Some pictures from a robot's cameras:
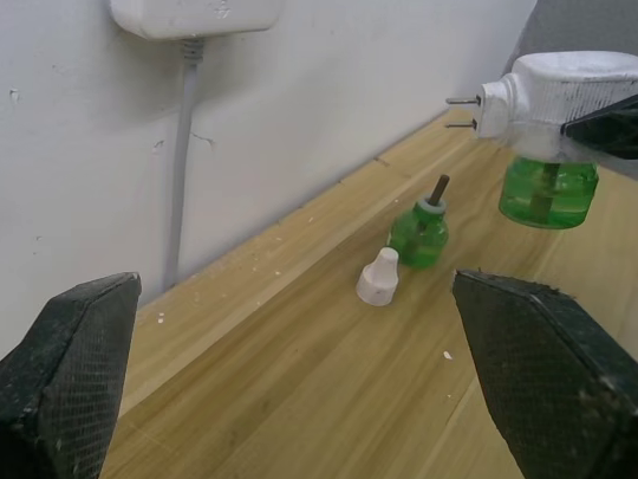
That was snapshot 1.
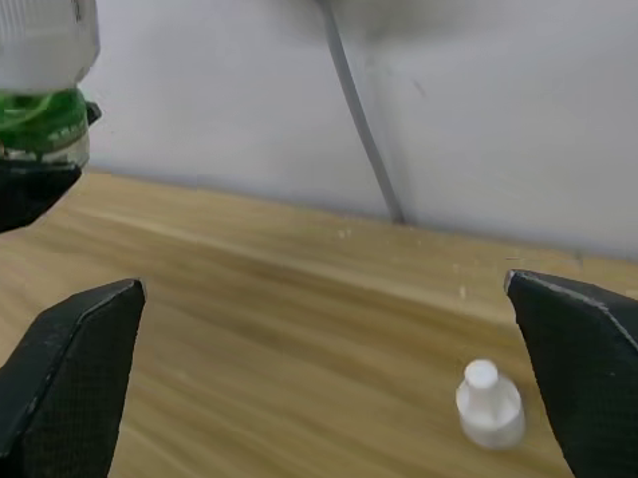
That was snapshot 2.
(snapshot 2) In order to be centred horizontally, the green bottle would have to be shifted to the right.
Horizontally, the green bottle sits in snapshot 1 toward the right.
